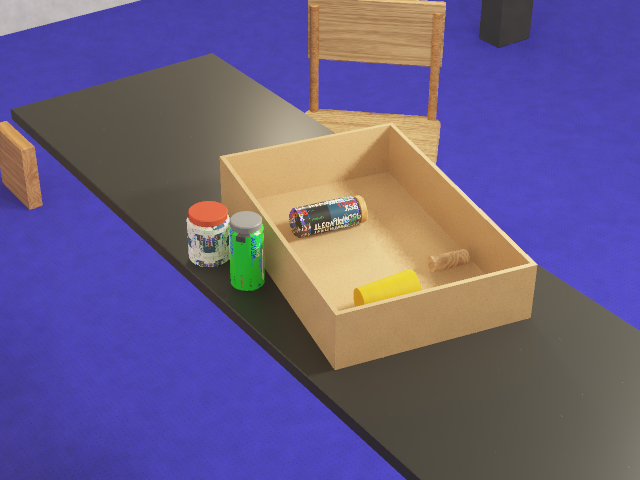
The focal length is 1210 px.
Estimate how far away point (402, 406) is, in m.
2.049
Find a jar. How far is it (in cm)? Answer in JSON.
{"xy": [246, 251], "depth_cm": 226.7}
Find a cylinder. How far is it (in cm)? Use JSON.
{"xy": [448, 260], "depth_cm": 237.0}
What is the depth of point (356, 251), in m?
2.439
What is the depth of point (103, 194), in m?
2.631
